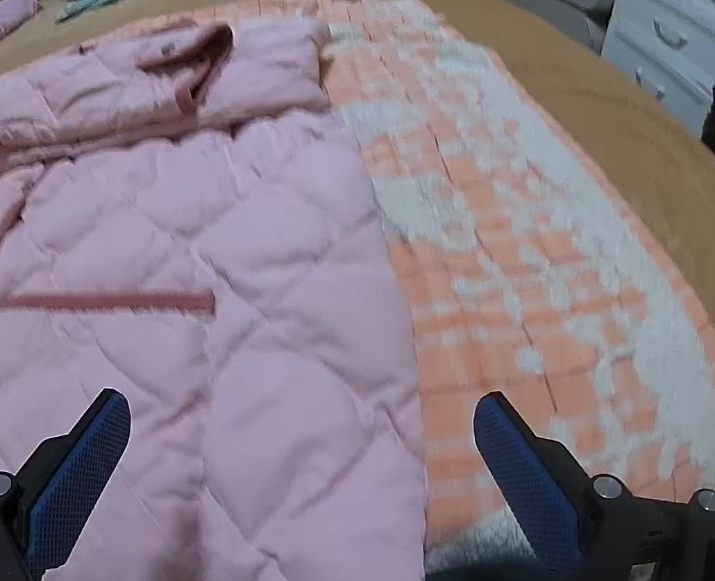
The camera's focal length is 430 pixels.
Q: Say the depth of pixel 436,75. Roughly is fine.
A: about 427 mm
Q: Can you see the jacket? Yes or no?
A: yes
